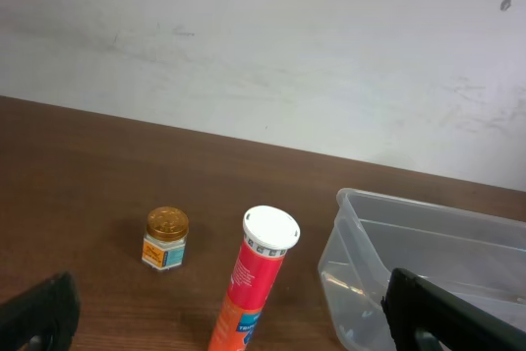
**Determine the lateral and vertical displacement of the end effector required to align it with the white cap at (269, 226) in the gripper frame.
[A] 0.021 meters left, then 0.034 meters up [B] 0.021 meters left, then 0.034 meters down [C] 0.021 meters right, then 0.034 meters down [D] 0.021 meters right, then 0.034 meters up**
C

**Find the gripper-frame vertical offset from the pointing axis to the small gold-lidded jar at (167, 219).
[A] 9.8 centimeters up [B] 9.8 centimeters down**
B

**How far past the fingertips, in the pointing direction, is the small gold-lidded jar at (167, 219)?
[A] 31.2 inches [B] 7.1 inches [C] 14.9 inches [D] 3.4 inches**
B

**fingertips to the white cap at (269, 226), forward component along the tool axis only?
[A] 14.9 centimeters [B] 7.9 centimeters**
B

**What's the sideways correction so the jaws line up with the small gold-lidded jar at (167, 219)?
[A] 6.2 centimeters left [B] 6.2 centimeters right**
A

